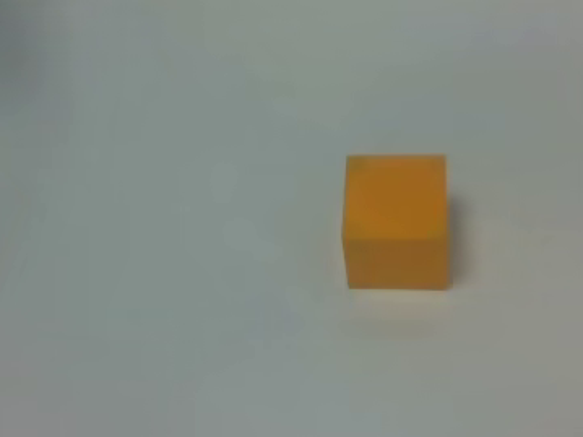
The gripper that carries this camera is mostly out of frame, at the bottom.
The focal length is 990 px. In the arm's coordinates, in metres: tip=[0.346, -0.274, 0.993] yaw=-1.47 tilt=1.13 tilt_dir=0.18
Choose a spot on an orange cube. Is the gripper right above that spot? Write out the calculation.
Orange cube: at (395, 218)
Where the gripper would land: below the image
Error right in the image ≈ 0.029 m
Error up in the image ≈ 0.181 m
Image right, in the arm's axes = (cos(yaw), sin(yaw)) = (cos(-1.47), sin(-1.47)) = (0.101, -0.995)
Image up, in the arm's axes = (-sin(yaw), cos(yaw)) = (0.995, 0.101)
Move = error right * image right + error up * image up = 0.029 * (0.101, -0.995) + 0.181 * (0.995, 0.101) = (0.183, -0.011) m
Target = tip + move = (0.346, -0.274) + (0.183, -0.011) = (0.529, -0.285) m
Length of the move = sqrt(0.183^2 + (-0.011)^2) = 0.183 m
Lined up (within 0.02 m)? 0.183 >= 0.02, so no
